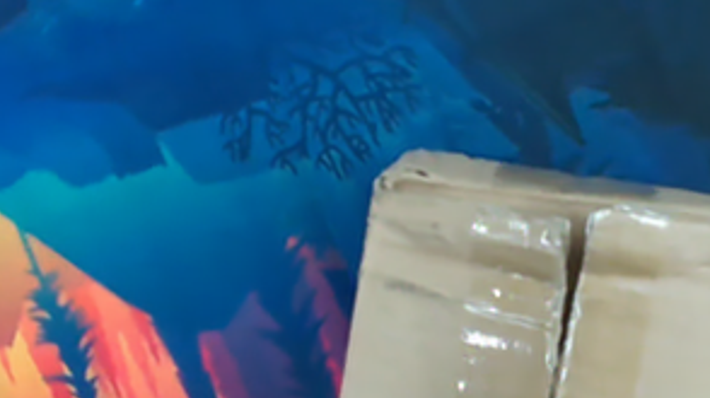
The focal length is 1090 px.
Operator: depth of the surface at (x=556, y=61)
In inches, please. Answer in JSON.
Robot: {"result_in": 16.0}
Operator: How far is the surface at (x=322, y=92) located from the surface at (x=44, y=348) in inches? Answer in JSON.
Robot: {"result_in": 5.7}
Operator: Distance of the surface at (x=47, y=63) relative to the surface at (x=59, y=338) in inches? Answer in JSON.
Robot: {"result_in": 4.1}
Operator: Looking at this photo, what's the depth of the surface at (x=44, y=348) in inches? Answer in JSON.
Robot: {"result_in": 17.0}
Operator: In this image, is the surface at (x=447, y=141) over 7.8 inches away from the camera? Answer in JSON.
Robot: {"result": true}
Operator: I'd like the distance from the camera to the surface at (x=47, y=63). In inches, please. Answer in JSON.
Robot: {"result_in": 16.8}
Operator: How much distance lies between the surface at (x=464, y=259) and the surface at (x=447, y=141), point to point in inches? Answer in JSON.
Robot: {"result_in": 6.5}
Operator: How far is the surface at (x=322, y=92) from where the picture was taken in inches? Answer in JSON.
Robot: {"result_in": 16.4}
